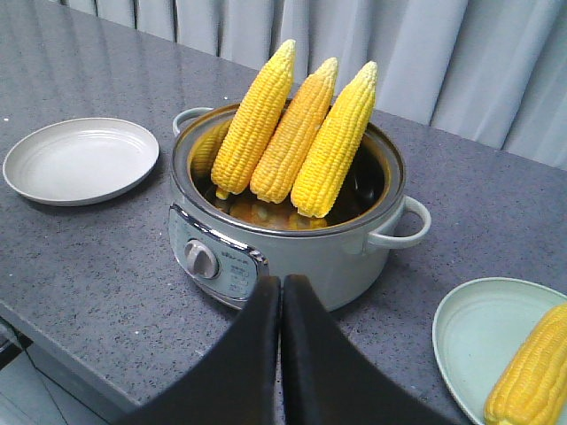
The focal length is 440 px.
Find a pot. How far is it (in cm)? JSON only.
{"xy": [229, 243], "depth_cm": 37.4}
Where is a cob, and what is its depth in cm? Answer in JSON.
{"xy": [254, 121], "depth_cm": 48.1}
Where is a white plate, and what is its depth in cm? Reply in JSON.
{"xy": [83, 161], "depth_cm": 62.7}
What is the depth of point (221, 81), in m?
0.855
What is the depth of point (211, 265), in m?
0.388
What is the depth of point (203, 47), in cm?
96.3
